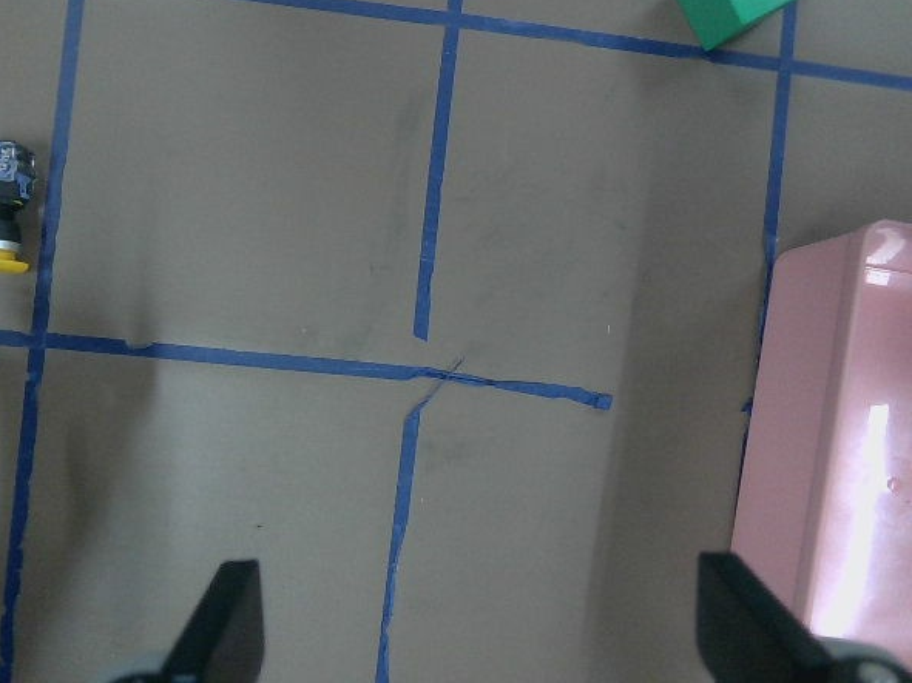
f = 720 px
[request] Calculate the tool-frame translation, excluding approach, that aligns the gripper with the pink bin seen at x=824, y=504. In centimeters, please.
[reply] right 21.5, then down 7.7
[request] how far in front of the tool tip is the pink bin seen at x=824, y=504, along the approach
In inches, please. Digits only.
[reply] 9.4
